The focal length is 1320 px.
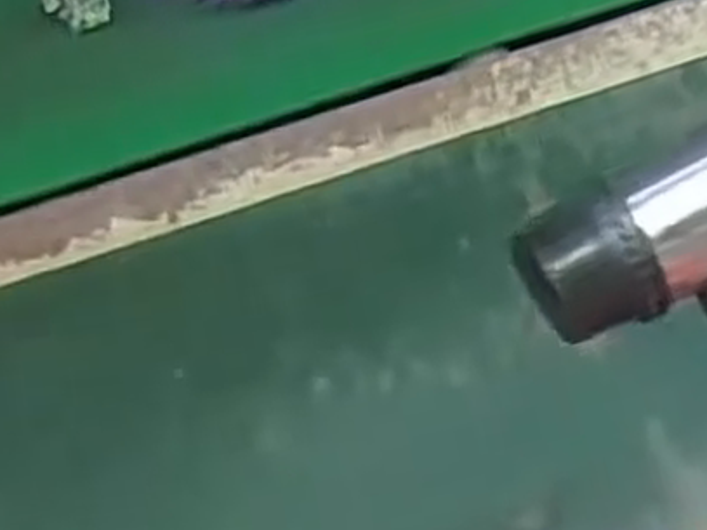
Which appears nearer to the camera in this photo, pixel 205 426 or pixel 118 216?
pixel 205 426

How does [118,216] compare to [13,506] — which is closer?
[13,506]

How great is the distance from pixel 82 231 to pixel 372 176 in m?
0.093

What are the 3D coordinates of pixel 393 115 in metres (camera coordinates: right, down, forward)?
(0.013, -0.049, 0.431)

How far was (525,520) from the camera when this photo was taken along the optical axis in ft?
1.162

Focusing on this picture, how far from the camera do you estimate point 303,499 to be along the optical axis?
36.1 cm

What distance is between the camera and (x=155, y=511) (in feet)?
1.191

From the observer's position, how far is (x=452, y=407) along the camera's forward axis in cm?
37.1

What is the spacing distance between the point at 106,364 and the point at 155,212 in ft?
0.173

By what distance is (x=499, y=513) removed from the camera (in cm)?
35.7

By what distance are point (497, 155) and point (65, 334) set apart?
5.68 inches

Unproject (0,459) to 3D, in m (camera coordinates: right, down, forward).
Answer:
(-0.100, 0.055, 0.374)

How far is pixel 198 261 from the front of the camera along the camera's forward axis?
1.349ft

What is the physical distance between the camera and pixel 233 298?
402 mm

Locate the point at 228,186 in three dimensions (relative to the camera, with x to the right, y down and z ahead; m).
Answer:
(-0.040, -0.025, 0.422)

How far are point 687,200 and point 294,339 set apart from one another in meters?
0.205

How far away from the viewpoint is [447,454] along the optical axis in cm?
36.5

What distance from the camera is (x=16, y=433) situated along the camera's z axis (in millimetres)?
379

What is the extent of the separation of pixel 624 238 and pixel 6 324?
25.1 cm

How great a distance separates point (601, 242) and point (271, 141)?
24.4cm
